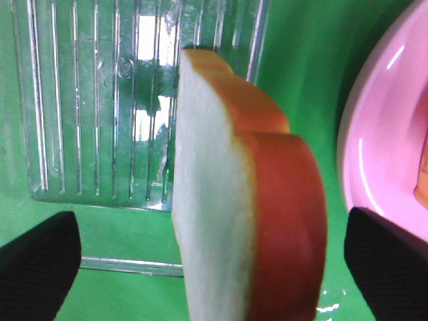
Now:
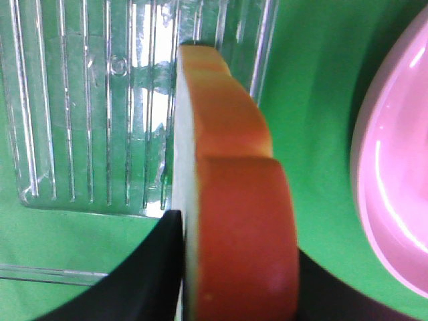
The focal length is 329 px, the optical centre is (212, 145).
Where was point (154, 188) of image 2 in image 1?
[155, 183]
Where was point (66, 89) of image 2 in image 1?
[77, 89]
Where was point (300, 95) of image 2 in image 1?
[291, 95]
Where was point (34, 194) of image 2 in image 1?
[44, 188]
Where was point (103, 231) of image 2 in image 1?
[108, 224]
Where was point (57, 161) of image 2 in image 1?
[67, 156]
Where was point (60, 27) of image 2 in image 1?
[73, 32]
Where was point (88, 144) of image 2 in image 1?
[96, 140]
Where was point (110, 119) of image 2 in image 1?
[116, 117]
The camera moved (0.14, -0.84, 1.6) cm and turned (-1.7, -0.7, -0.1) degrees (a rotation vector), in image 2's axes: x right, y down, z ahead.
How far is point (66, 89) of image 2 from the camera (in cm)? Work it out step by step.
Match in image 1: (77, 89)
Lens distortion: small
Corrected for the turn = (77, 89) rotated by (1.7, 0.7, 0.1) degrees = (81, 79)
Disparity in x = 81 - 66 = 15 px
Pixels from centre = 81 - 212 = -131 px
Depth = (focal length * move right - pixels from centre * move ahead) / disparity = (329 * 0.14 - (-131) * 1.6) / 15 = (46.06 - (-209.6)) / 15 = 255.66 / 15 = 17.0 cm
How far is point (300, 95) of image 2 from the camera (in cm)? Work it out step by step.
Match in image 1: (291, 95)
Lens distortion: small
Corrected for the turn = (291, 95) rotated by (1.7, 0.7, 0.1) degrees = (296, 85)
Disparity in y = 85 - 95 = -10 px
Pixels from centre = 85 - 145 = -60 px
Depth = (focal length * move down - pixels from centre * move ahead) / disparity = (329 * (-0.84) - (-60) * 1.6) / (-10) = (-276.36 - (-96)) / (-10) = -180.36 / (-10) = 18.0 cm
